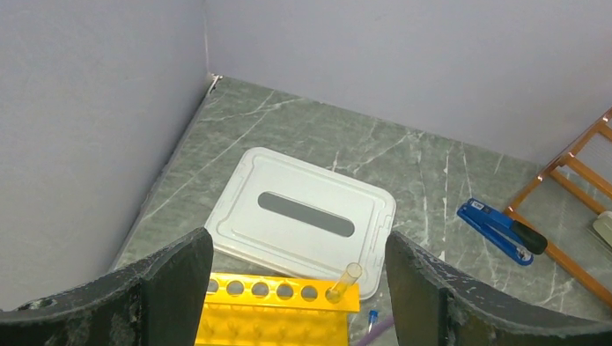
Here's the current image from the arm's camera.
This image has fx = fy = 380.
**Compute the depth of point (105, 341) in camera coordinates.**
About 2.8 in

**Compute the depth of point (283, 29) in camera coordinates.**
About 28.1 in

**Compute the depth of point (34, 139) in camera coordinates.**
About 15.3 in

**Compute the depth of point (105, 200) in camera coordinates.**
About 21.4 in

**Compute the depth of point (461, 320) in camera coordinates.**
About 2.8 in

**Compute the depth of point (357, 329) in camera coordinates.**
About 22.0 in

